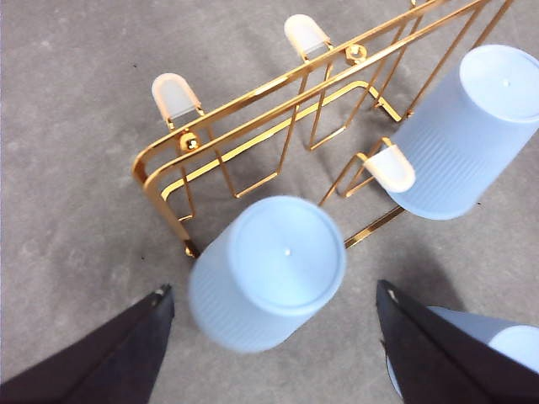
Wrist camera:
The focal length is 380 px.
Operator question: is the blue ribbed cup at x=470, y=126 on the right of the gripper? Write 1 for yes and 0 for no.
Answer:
1
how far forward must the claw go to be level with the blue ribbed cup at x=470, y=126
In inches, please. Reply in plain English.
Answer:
The approach-axis offset between the TCP and the blue ribbed cup at x=470, y=126 is 4.7 inches.
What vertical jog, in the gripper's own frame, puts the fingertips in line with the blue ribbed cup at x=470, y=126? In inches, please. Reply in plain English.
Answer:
To line the gripper up with the blue ribbed cup at x=470, y=126 in its own frame, it must move 1.3 inches up.
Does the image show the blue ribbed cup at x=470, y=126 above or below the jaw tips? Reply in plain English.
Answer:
The blue ribbed cup at x=470, y=126 appears above the jaw tips in the image.
